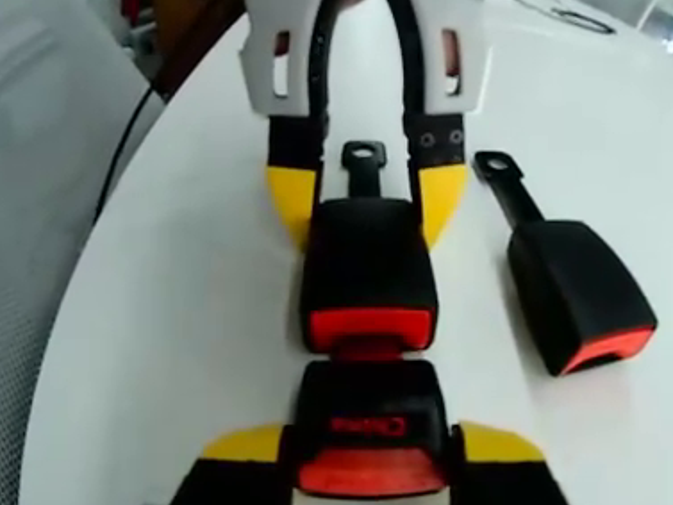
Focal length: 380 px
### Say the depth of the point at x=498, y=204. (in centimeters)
around 20.6 cm

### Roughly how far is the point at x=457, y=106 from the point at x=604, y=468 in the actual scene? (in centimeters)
around 15.9 cm

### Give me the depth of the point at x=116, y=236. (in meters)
around 0.205 m

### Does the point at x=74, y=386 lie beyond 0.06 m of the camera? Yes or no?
yes

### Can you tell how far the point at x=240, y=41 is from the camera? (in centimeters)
around 45.4 cm

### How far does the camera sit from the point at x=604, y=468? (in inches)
around 4.1 in

